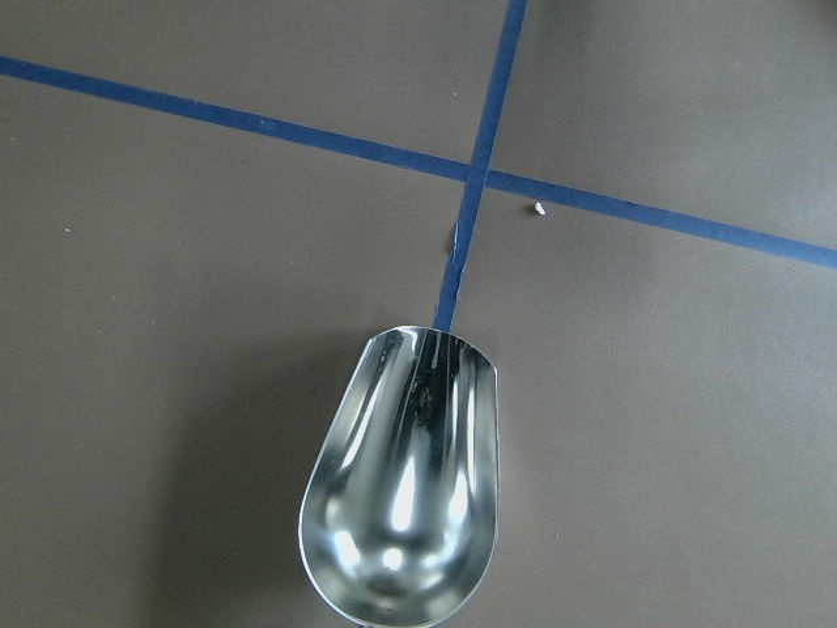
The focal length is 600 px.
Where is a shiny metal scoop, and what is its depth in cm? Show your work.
Pixel: (399, 504)
Edge pixels: (311, 476), (497, 476)
Span in pixels = 497 - 311 = 186 px
True span ~ 9.7 cm
Distance = focal length * true span / span in pixels = 600 * 9.7 / 186 = 31.3 cm
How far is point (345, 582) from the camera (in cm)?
30.2
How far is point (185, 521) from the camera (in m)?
0.34
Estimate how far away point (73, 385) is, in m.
0.34
